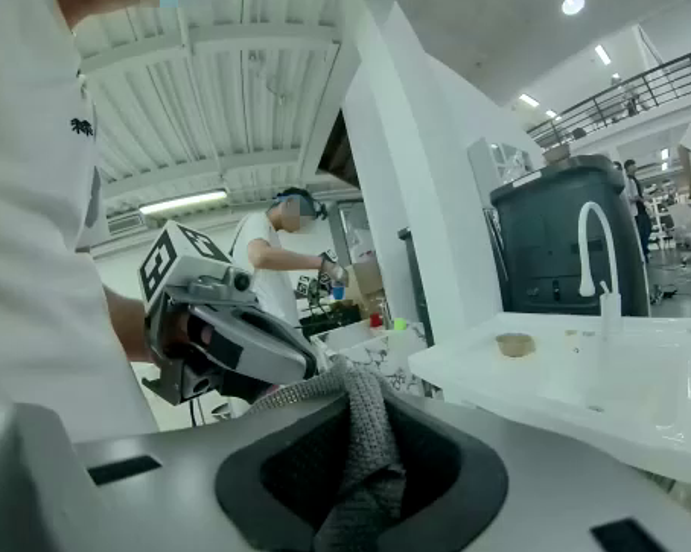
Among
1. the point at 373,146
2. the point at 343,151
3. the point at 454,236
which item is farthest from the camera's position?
the point at 343,151

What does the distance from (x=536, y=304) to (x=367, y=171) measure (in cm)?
155.9

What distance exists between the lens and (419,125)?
779mm

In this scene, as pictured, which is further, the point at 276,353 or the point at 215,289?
the point at 215,289

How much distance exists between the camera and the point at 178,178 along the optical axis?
246.5 centimetres

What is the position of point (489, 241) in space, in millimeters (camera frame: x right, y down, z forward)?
(586, -149, 834)

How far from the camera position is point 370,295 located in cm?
189.3

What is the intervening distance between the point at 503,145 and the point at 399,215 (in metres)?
1.78

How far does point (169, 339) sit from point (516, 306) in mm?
1201

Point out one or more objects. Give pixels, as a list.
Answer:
- grey knitted cloth (356, 491)

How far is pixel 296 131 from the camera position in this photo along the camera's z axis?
2.52 metres

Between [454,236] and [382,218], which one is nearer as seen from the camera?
[454,236]

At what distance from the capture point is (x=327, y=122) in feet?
7.06

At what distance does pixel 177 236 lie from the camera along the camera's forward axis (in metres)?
0.18

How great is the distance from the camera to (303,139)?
8.052 feet

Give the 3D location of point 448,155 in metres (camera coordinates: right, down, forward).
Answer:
(0.400, -0.485, 0.807)

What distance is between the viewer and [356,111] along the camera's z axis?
68.26 inches

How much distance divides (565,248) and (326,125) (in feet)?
7.84
